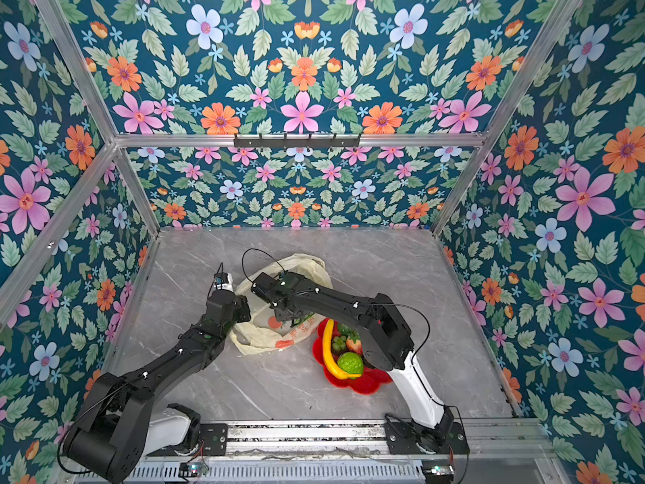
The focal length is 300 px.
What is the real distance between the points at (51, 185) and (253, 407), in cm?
77.5
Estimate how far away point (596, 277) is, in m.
0.646
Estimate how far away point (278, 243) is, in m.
1.189
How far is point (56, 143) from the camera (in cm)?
74.1
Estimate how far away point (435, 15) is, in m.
0.710
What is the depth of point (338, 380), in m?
0.811
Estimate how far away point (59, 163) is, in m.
0.753
